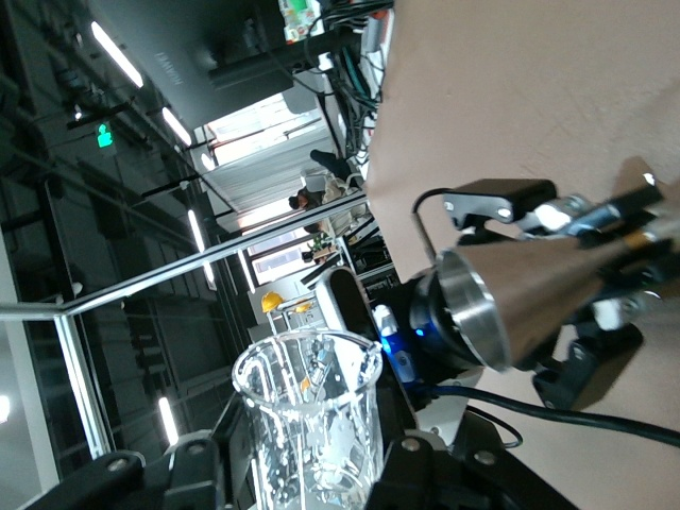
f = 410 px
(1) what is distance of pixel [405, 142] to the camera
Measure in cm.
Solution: 80.2 cm
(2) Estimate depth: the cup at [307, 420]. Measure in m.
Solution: 0.130 m
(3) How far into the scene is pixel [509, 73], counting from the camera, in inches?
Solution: 15.5 in
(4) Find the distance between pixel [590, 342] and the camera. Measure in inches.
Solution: 7.1 in
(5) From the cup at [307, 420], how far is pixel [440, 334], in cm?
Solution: 14.8 cm
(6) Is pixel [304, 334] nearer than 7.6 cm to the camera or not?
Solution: no
